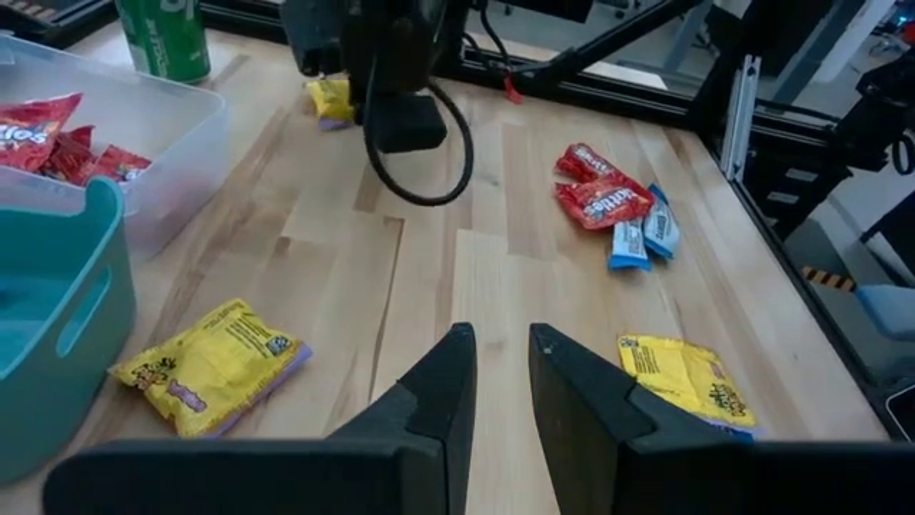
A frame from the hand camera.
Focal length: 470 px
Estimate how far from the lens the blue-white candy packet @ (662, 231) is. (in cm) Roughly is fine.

The camera sees the blue-white candy packet @ (662, 231) at a depth of 42 centimetres.

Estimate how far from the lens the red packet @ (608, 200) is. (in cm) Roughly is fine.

The camera sees the red packet @ (608, 200) at a depth of 43 centimetres.

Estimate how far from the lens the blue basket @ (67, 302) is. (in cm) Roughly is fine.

The camera sees the blue basket @ (67, 302) at a depth of 18 centimetres.

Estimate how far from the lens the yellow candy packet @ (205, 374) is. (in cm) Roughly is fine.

The camera sees the yellow candy packet @ (205, 374) at a depth of 24 centimetres.

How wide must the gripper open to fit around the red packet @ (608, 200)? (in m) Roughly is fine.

The physical width of the red packet @ (608, 200) comes out to 0.08 metres.

